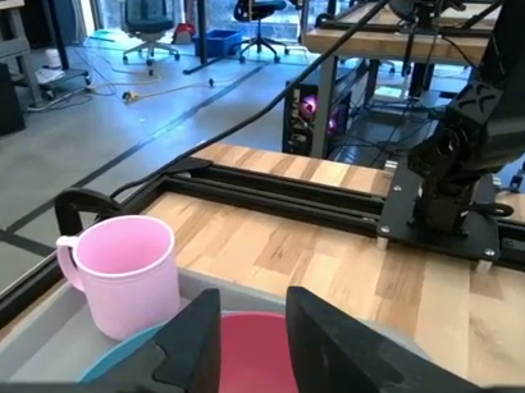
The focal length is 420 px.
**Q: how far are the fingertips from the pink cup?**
Around 22.9 cm, I'd say.

